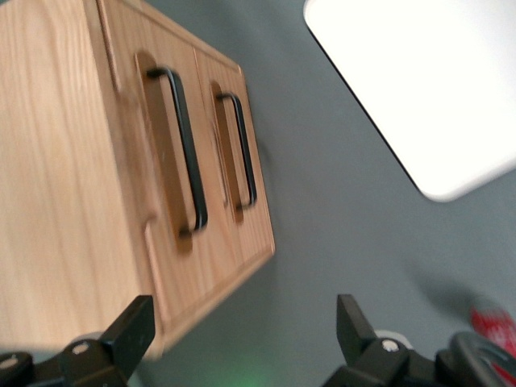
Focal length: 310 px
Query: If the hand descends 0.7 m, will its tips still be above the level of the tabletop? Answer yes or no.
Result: no
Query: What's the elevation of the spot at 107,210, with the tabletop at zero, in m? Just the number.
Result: 0.339
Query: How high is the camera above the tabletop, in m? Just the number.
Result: 0.538
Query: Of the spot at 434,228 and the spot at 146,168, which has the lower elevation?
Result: spot at 434,228
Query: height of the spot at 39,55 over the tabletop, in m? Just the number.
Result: 0.339
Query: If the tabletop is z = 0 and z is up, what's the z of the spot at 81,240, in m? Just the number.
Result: 0.339
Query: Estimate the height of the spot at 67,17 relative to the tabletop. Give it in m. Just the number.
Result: 0.340
